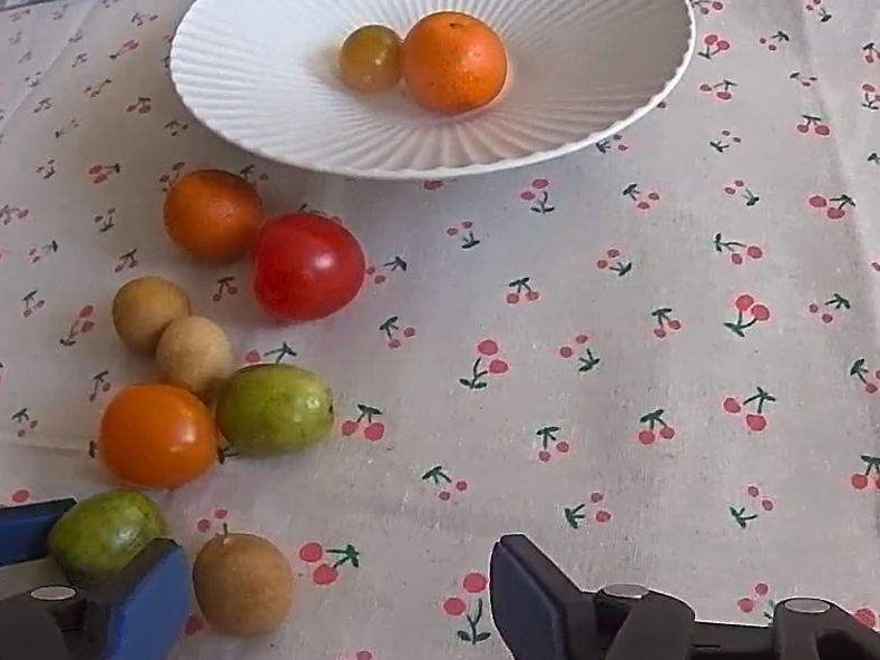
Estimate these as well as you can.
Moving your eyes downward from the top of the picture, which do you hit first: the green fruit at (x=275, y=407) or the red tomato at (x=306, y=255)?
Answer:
The red tomato.
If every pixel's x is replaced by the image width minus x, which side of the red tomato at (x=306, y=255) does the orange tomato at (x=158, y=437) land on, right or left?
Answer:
Right.
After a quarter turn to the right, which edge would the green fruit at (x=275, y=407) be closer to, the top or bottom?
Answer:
Top.
